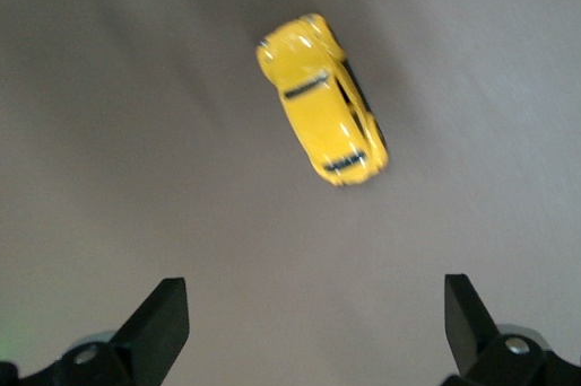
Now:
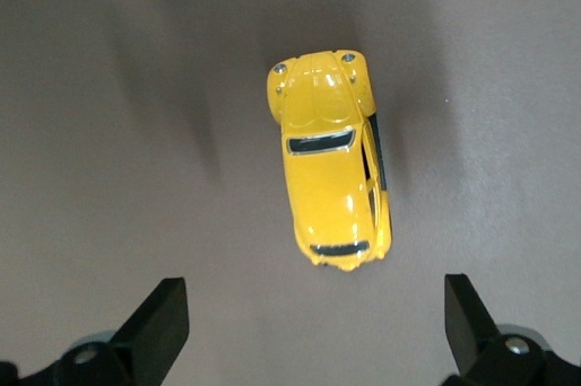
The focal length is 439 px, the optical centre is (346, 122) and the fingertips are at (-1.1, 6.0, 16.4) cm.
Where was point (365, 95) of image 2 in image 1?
[331, 44]
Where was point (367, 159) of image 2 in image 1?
[345, 90]
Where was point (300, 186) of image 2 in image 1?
[301, 123]
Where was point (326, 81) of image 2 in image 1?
[299, 42]
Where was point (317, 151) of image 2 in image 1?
[305, 94]
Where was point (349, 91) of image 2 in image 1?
[318, 45]
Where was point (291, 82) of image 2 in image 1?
[274, 52]
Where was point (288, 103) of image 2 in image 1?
[276, 67]
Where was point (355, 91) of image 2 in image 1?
[322, 44]
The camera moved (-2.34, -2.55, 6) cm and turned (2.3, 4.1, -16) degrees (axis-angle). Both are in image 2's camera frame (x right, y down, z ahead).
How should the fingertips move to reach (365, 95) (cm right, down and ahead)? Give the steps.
Same point in image 1: (331, 44)
Lens distortion: small
Corrected for the turn = (331, 44) rotated by (-2.3, -4.1, 16) degrees = (320, 56)
Disparity in x = 320 - 365 = -45 px
Pixels from centre = 320 - 346 = -26 px
Depth = (focal length · move right - pixels from centre · move ahead) / disparity = (439 · (-2.34) - (-26) · 6) / (-45) = (-1027.26 - (-156)) / (-45) = -871.26 / (-45) = 19.4 cm
Right of the camera = (x - centre x) · depth / focal length = (365 - 346) · 19.4 / 439 = 0.8 cm
Down from the camera = (y - centre y) · depth / focal length = (95 - 122) · 19.4 / 439 = -1.2 cm
From the fingertips = (right, down, depth) - fingertips = (0.8, -1.2, 19.4) - (-1.1, 6.0, 16.4) = (1.9, -7.2, 3.0) cm
Between the fingers? no
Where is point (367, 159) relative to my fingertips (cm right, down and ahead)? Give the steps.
Same point in image 1: (345, 90)
Lens distortion: small
Corrected for the turn = (345, 90) rotated by (-2.3, -4.1, 16) degrees = (320, 104)
Disparity in y = 104 - 159 = -55 px
Pixels from centre = 104 - 122 = -18 px
Depth = (focal length · move down - pixels from centre · move ahead) / disparity = (439 · (-2.55) - (-18) · 6) / (-55) = (-1119.45 - (-108)) / (-55) = -1011.45 / (-55) = 18.4 cm
Right of the camera = (x - centre x) · depth / focal length = (367 - 346) · 18.4 / 439 = 0.9 cm
Down from the camera = (y - centre y) · depth / focal length = (159 - 122) · 18.4 / 439 = 1.6 cm
From the fingertips = (right, down, depth) - fingertips = (0.9, 1.6, 18.4) - (-1.1, 6.0, 16.4) = (2.0, -4.4, 2.0) cm
Between the fingers? no
